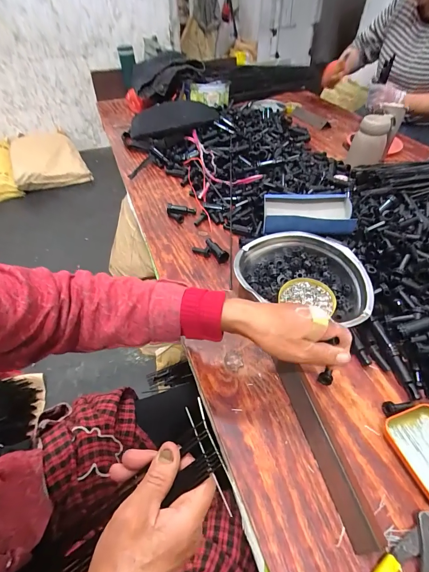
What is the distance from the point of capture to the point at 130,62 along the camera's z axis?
1111mm

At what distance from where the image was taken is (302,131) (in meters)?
1.012

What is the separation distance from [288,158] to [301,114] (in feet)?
1.680

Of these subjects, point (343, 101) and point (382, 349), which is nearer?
point (382, 349)

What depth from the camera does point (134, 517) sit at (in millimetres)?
228

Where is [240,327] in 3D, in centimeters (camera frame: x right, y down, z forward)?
(2.8, 4.4, 31.6)

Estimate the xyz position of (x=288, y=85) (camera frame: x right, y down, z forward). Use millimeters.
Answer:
(393, -1070, 1555)

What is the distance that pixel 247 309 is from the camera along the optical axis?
1.056ft

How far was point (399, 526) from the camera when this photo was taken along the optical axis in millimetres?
306

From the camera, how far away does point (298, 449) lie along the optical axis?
356 mm

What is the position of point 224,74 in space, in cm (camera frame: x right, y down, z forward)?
(4.4, -94.1, 129.7)

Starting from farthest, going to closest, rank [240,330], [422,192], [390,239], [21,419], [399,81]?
[399,81], [21,419], [422,192], [390,239], [240,330]

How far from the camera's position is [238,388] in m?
0.405

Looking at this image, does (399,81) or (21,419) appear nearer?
(21,419)

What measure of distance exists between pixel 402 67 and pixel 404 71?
2.2 cm

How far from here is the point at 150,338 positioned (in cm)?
35.2

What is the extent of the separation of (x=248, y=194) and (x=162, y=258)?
0.817 ft

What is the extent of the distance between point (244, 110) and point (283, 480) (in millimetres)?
1018

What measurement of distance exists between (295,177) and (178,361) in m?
0.877

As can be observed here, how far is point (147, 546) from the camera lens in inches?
8.60

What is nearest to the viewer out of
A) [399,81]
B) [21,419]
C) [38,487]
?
[38,487]

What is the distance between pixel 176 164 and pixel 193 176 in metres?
0.060

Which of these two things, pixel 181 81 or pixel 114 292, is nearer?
pixel 114 292
